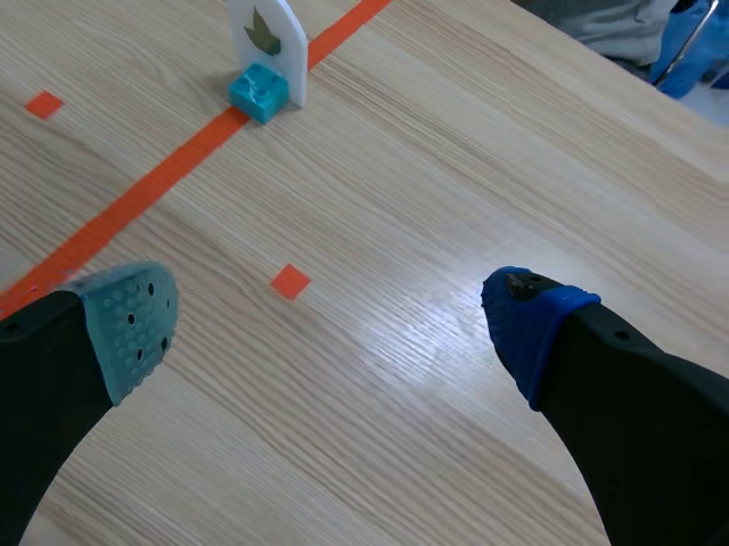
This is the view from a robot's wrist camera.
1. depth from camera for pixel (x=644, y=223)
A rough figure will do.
38 cm
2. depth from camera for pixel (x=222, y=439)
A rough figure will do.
25 cm
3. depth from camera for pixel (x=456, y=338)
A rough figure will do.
31 cm
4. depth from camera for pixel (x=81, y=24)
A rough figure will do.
35 cm
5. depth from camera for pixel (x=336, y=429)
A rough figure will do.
27 cm
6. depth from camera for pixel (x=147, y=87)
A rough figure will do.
34 cm
